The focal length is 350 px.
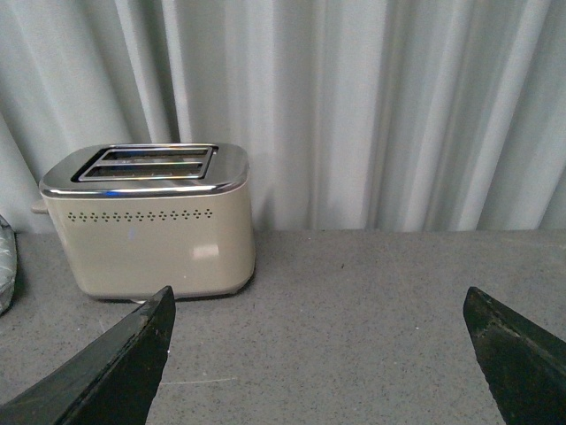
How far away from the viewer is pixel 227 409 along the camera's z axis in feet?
1.176

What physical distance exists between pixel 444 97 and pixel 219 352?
0.487 m

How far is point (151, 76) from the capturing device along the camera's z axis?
0.533 m

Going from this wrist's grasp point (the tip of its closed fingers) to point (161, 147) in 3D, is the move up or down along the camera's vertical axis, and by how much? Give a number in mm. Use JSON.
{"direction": "up", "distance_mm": 123}

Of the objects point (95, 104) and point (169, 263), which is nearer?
point (169, 263)

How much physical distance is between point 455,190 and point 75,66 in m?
0.655

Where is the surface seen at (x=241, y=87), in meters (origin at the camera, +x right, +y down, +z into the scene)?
(-0.068, -0.211, 0.573)

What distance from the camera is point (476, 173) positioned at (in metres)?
0.602

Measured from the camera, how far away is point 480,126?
0.574 meters

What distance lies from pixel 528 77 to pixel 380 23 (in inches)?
10.02

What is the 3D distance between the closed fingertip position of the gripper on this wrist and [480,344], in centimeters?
4.6

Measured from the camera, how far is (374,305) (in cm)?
48.3

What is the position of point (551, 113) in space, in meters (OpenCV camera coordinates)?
(0.430, -0.165, 0.560)

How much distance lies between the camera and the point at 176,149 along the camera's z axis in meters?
0.504

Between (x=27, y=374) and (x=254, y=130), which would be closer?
(x=27, y=374)

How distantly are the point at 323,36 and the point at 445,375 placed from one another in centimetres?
48.5

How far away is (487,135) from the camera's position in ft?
1.861

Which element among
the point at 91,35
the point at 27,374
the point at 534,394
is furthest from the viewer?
the point at 91,35

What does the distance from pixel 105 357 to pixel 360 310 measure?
44.2 centimetres

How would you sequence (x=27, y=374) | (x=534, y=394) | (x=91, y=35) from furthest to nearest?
(x=91, y=35), (x=27, y=374), (x=534, y=394)

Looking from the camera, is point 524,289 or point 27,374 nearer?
point 27,374

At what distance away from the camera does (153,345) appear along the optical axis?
0.084 m

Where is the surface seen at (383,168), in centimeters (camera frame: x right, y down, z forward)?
(18.1, -8.7, 63.7)

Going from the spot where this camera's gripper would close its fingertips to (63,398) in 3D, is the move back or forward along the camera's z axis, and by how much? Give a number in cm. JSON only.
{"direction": "back", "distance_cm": 4.0}

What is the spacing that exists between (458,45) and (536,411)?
0.547 meters

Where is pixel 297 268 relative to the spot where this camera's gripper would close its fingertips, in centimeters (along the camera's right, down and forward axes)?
(1.4, 5.9, 45.7)

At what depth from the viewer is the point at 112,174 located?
0.433 metres
